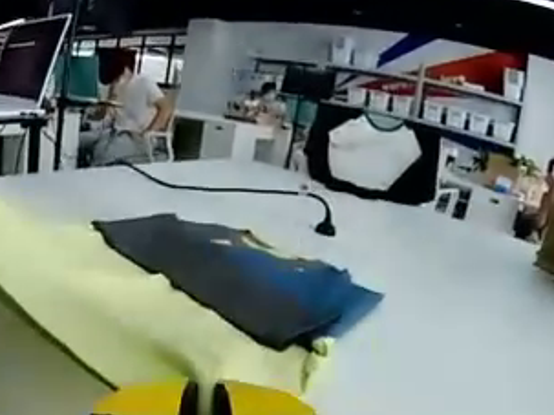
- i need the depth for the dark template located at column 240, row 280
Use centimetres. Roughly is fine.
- Approximately 40 centimetres
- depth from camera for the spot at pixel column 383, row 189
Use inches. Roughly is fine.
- Approximately 48 inches
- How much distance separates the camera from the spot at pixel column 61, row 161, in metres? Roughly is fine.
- Approximately 2.12 metres
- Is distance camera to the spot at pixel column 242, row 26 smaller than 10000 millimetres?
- Yes
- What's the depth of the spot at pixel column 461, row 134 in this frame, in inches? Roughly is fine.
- Approximately 181 inches
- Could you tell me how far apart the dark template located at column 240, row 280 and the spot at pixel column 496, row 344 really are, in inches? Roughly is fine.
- Approximately 12 inches
